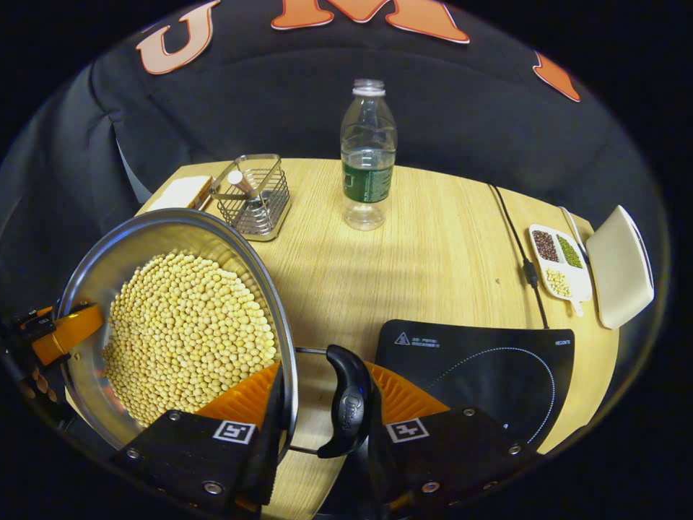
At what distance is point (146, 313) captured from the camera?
0.501ft

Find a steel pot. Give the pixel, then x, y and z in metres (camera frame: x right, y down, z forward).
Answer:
[172,226], at (-0.144, -0.034, 0.153)

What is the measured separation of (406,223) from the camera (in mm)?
303

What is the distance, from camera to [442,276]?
0.835ft

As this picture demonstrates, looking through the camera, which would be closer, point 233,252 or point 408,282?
point 233,252

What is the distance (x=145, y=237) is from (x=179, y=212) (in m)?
0.05

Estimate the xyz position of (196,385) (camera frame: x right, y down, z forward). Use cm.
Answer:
(-11.7, 11.5, 13.1)

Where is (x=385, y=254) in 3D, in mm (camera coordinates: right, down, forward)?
(48, -7, 277)

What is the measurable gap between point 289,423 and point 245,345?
90 mm

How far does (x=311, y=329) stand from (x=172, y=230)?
0.565ft

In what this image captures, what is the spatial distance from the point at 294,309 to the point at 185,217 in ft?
0.50

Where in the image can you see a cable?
[522, 249]

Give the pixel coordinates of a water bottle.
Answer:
[367,155]

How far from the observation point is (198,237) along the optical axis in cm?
16.2

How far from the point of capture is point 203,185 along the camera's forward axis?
1.109 ft

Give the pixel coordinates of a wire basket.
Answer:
(256, 193)

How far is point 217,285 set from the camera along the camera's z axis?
0.18m

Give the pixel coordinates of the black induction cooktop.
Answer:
(483, 364)

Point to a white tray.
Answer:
(620,268)

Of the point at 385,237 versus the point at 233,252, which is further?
the point at 385,237

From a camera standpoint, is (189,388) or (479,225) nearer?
(189,388)

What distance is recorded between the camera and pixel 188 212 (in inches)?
5.78

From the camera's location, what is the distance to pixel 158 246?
6.57 inches
